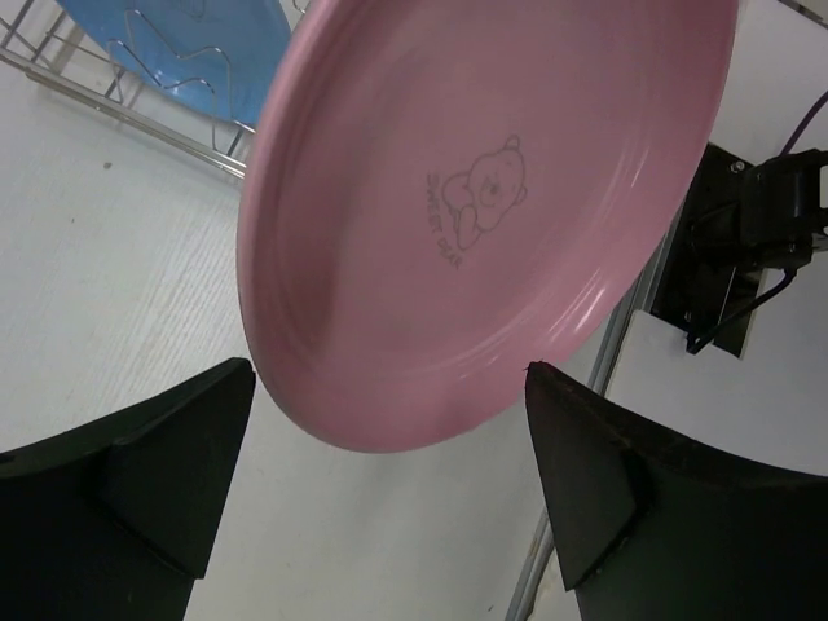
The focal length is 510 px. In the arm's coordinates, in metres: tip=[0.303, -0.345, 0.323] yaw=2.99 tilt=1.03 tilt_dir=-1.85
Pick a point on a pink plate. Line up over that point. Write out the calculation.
Pink plate: at (472, 167)
Going straight down, the gripper lands at: (369, 374)
Gap right in the picture ≈ 0.032 m
Gap up in the picture ≈ 0.070 m
Picture right, in the arm's axes = (cos(yaw), sin(yaw)) = (cos(2.99), sin(2.99)) = (-0.989, 0.151)
Picture up, in the arm's axes = (-sin(yaw), cos(yaw)) = (-0.151, -0.989)
Move = gap right × picture right + gap up × picture up = 0.032 × (-0.989, 0.151) + 0.070 × (-0.151, -0.989) = (-0.042, -0.064) m
New position = tip + move = (0.303, -0.345) + (-0.042, -0.064) = (0.261, -0.409) m
Length of the move = √((-0.042)² + (-0.064)²) = 0.077 m
Lined up before moving (within 0.02 m)? 0.077 ≥ 0.02, so no
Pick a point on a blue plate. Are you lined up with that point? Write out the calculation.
Blue plate: at (188, 44)
Going straight down, the gripper lands at: (369, 374)
Gap right in the picture ≈ -0.115 m
Gap up in the picture ≈ 0.244 m
Picture right, in the arm's axes = (cos(yaw), sin(yaw)) = (cos(2.99), sin(2.99)) = (-0.989, 0.151)
Picture up, in the arm's axes = (-sin(yaw), cos(yaw)) = (-0.151, -0.989)
Move = gap right × picture right + gap up × picture up = -0.115 × (-0.989, 0.151) + 0.244 × (-0.151, -0.989) = (0.077, -0.259) m
New position = tip + move = (0.303, -0.345) + (0.077, -0.259) = (0.380, -0.604) m
Length of the move = √(0.077² + (-0.259)²) = 0.270 m
Lined up (within 0.02 m)? 0.270 ≥ 0.02, so no
